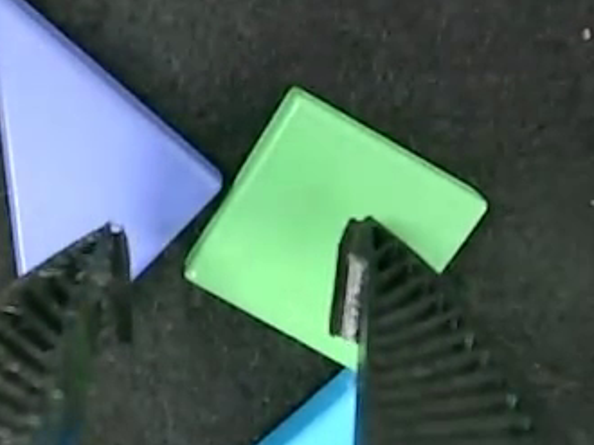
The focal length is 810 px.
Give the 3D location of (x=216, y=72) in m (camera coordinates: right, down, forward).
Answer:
(-0.013, -0.024, 0.129)

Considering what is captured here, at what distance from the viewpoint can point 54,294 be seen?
10.8 cm

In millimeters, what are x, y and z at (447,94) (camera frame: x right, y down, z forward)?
(24, -21, 133)

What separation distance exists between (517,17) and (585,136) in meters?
0.023

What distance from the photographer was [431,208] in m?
0.130

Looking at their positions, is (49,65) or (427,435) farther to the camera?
(49,65)

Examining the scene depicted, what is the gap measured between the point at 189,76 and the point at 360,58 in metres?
0.028

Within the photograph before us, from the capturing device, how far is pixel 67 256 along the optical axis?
11.6 cm

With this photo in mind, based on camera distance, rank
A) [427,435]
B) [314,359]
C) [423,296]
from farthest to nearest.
[314,359] → [423,296] → [427,435]

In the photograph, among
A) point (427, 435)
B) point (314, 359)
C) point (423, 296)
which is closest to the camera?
point (427, 435)

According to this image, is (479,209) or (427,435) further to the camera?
(479,209)

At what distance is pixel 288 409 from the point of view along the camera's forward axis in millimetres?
151

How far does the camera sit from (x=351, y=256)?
120mm

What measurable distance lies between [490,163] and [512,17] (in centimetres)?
2.4

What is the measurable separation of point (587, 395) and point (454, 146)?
5.3cm

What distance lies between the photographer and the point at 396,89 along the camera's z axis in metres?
0.132

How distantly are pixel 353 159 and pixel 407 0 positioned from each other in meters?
0.026

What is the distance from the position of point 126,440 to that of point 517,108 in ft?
0.297

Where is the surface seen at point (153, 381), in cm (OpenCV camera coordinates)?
(-2.6, 2.9, 14.8)

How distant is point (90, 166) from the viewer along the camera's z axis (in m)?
0.124

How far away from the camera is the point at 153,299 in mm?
142

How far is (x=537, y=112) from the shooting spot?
135mm

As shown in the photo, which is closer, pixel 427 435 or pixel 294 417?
pixel 427 435
